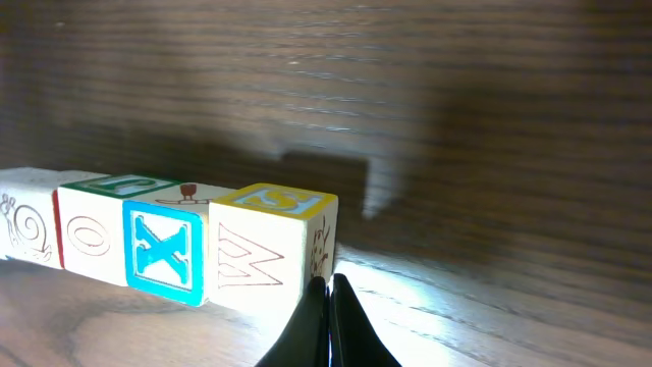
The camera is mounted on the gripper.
gripper opening for the snail-picture block near (272, 219): 0.04 metres
farther object (the cube near (31, 244) | the snail-picture block near (272, 219)): the cube
